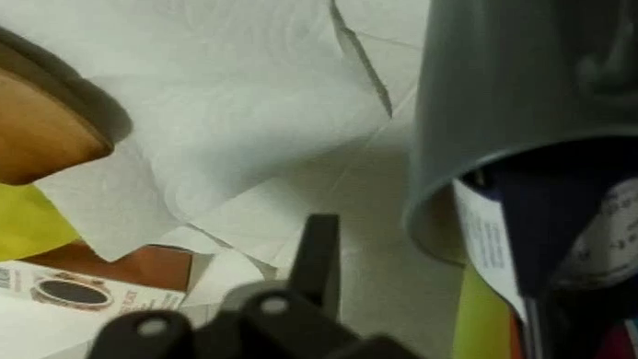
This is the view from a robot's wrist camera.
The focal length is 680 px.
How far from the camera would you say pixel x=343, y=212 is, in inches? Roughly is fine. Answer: 17 in
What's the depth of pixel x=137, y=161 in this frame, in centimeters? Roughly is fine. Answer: 35 cm
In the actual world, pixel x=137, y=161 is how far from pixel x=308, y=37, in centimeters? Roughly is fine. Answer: 13 cm
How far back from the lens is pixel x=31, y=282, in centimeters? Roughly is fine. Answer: 46 cm
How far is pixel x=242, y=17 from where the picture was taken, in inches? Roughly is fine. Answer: 10 in
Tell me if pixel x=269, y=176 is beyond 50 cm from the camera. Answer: no
